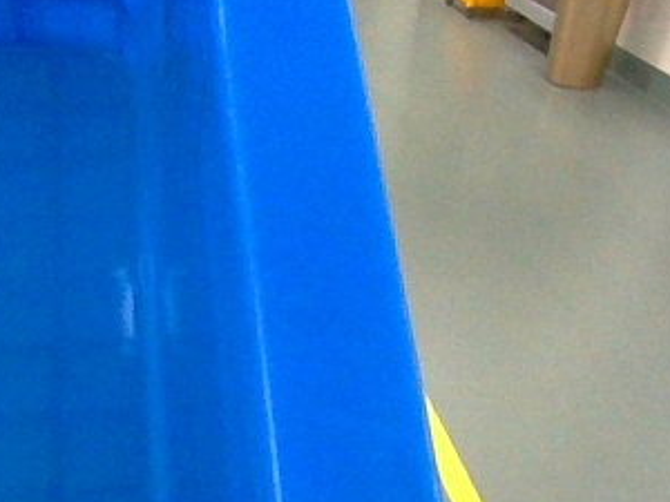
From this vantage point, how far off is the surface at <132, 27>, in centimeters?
The depth of the surface at <132, 27> is 28.5 centimeters.
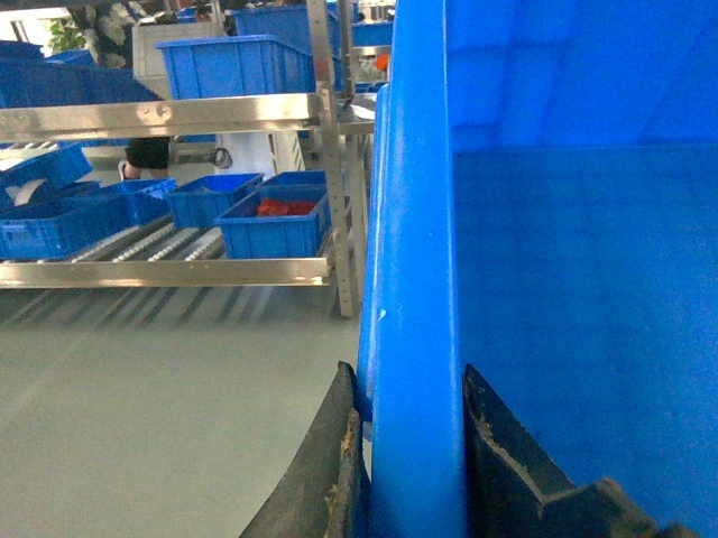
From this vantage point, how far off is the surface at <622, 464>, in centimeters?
The depth of the surface at <622, 464> is 21.0 centimeters.
